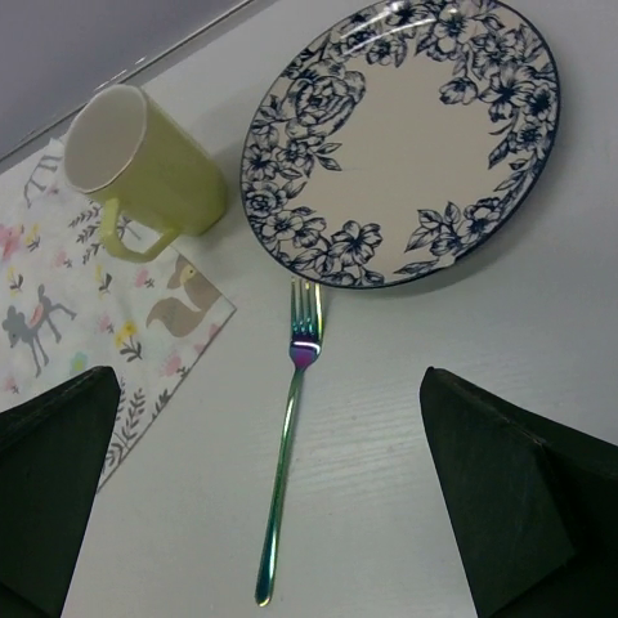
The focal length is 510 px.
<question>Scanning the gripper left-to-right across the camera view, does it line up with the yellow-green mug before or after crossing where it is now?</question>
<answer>before</answer>
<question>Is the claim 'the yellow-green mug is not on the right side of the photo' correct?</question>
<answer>yes</answer>
